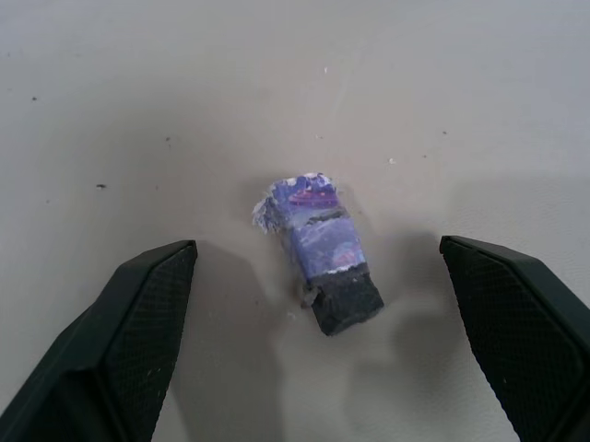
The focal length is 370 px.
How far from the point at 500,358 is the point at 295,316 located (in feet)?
0.16

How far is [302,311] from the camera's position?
0.10 metres

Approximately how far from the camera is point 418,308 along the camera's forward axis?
0.10 meters

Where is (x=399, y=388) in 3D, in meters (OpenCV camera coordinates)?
(0.028, 0.044, 0.094)

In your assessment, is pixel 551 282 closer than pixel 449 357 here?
Yes

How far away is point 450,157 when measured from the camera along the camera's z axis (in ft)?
0.41

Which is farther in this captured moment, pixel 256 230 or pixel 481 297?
pixel 256 230

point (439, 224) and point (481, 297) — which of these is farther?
point (439, 224)

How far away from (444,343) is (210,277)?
6.8cm

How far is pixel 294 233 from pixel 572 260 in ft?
0.29

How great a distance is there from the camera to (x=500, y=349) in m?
0.07

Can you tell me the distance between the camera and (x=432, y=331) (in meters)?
0.10

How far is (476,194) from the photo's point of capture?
11.9 cm

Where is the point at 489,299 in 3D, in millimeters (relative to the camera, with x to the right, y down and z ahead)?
(43, 17, 78)

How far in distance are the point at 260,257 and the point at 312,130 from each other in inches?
1.98

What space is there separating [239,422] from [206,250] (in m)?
0.05

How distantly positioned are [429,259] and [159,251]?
0.08 meters

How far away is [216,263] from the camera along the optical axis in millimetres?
106

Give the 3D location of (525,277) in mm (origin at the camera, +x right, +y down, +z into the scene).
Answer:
(45, 11, 69)

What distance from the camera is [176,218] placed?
0.11 meters

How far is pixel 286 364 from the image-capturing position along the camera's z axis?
3.77 inches
